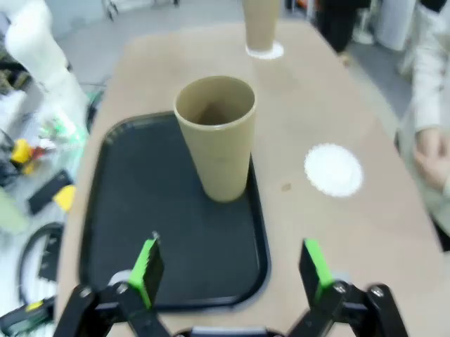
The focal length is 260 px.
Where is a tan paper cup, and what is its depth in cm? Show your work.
Location: (214, 108)
Opposite edges: (183, 136), (252, 140)
Size in the image = √((252 − 183)² + (140 − 136)²) = 69 px
Actual size ≈ 7.3 cm
Depth = focal length × actual size / size in the image = 260 × 7.3 / 69 = 27.5 cm
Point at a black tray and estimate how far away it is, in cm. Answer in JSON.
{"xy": [145, 191], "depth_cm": 38.1}
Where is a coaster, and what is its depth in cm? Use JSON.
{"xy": [333, 170], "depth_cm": 38.4}
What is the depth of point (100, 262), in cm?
31.7
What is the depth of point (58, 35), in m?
2.987
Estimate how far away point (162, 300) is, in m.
0.288
